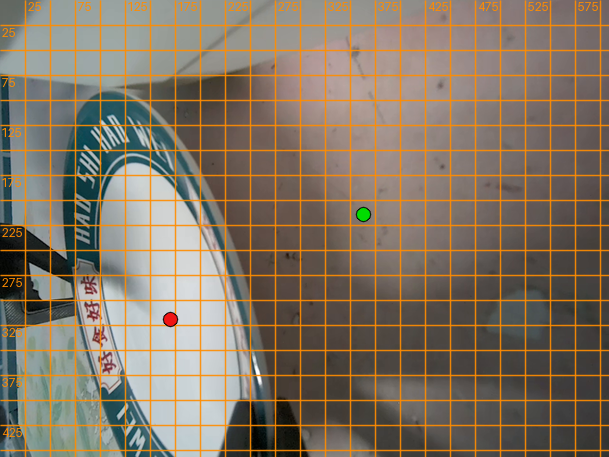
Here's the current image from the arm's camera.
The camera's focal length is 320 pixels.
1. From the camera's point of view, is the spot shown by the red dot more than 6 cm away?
Yes
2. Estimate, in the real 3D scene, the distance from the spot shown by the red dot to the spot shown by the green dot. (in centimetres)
10.1 cm
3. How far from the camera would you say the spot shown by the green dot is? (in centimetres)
9.4 cm
